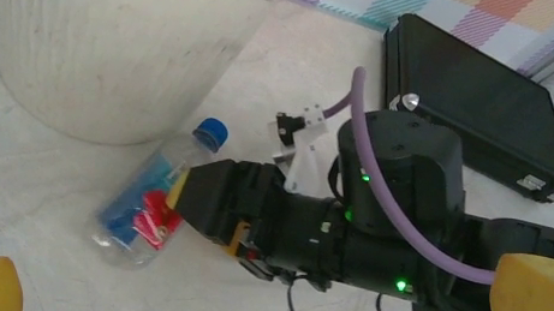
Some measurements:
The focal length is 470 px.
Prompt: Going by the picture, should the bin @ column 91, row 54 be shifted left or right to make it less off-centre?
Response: right

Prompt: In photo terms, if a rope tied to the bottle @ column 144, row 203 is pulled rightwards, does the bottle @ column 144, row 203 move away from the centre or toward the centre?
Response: toward the centre

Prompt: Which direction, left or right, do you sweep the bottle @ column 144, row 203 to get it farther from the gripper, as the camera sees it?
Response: left

